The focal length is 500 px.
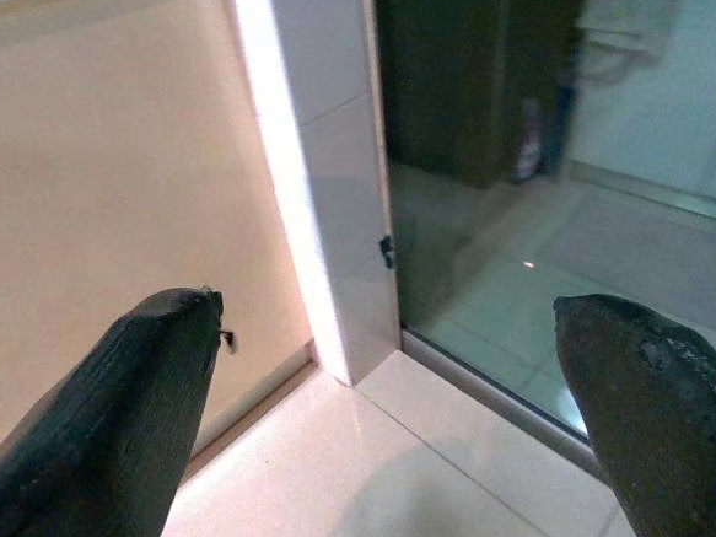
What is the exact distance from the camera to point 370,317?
91.8 cm

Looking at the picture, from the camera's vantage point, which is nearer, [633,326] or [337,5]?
[633,326]

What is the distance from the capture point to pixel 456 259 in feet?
2.84

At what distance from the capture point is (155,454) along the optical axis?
0.07 m

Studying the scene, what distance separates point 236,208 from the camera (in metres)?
0.71

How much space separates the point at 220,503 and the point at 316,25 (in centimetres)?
75.8

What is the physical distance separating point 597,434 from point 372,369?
0.92 meters

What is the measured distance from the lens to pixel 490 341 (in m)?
0.91

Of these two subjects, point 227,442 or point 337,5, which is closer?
point 337,5

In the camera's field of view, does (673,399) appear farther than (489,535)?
No

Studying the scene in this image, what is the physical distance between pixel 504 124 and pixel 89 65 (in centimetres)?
59.2

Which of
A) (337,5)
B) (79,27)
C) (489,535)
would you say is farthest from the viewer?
(489,535)

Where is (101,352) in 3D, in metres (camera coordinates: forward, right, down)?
(0.069, -0.036, 0.012)

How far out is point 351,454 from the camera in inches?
34.83

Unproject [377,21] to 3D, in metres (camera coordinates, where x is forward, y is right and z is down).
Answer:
(0.659, 0.026, -0.331)

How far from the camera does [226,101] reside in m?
0.63

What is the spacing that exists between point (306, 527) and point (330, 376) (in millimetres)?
283

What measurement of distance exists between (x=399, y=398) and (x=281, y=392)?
228 millimetres

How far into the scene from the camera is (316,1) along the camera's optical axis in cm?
57.2

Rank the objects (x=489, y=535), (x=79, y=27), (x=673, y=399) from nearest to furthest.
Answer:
(x=673, y=399), (x=79, y=27), (x=489, y=535)

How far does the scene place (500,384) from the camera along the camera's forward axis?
927 millimetres

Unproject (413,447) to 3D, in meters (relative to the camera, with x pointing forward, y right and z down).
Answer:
(0.881, 0.097, 0.314)

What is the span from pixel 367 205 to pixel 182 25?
0.36 metres
